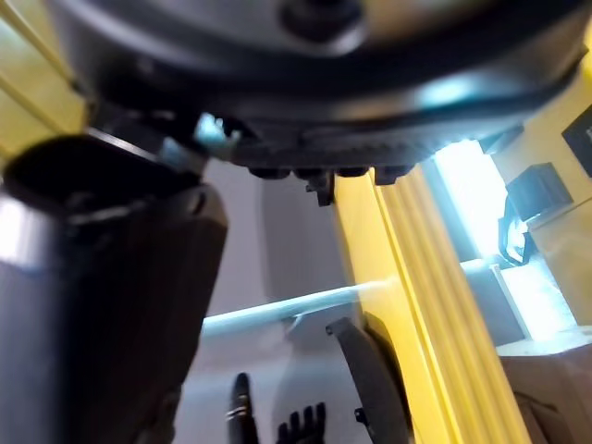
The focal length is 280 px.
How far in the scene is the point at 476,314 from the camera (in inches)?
8.38

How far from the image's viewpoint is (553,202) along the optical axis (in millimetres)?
638

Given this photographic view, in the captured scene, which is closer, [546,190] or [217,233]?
[217,233]

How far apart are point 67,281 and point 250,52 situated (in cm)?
4.6

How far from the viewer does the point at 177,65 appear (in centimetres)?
4.5

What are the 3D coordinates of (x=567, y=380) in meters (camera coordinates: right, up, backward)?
(0.363, -0.209, -0.371)

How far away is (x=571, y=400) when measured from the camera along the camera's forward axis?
1.187 ft

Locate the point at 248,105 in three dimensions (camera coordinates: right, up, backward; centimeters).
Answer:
(-1.0, 2.3, -5.2)

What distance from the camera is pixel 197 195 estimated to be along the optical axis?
60 millimetres

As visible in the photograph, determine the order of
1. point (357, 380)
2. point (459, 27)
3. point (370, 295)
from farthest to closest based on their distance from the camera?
point (370, 295) > point (357, 380) > point (459, 27)

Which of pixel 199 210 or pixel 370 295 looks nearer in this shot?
pixel 199 210

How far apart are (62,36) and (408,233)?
0.237m

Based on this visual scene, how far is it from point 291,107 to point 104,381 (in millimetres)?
60

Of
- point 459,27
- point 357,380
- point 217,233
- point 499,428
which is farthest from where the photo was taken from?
point 357,380

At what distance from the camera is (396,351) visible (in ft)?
0.917

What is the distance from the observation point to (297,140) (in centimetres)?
6.4

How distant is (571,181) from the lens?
61.0 cm

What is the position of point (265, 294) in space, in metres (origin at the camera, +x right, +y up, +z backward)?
(-0.128, -0.242, -0.993)

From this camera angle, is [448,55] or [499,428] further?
[499,428]

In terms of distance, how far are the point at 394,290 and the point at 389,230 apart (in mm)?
56

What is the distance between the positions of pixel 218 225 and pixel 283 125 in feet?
0.093

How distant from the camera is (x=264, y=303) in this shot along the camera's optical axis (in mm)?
980

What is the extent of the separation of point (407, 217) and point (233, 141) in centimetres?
21.0
